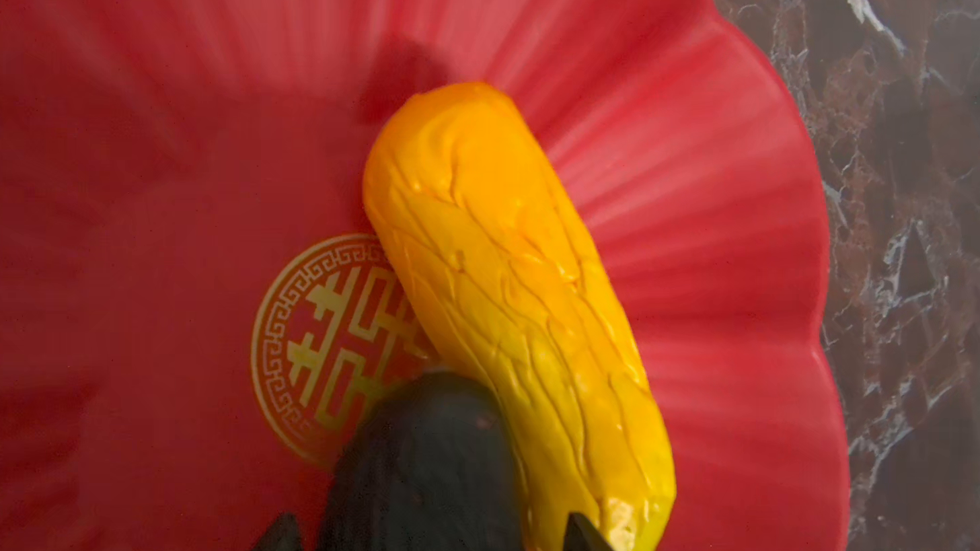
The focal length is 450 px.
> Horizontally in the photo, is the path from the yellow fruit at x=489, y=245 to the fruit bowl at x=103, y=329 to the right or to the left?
Left.
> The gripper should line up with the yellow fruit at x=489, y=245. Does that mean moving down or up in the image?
Up.
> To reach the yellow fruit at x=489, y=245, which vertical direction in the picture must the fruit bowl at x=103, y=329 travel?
Up.
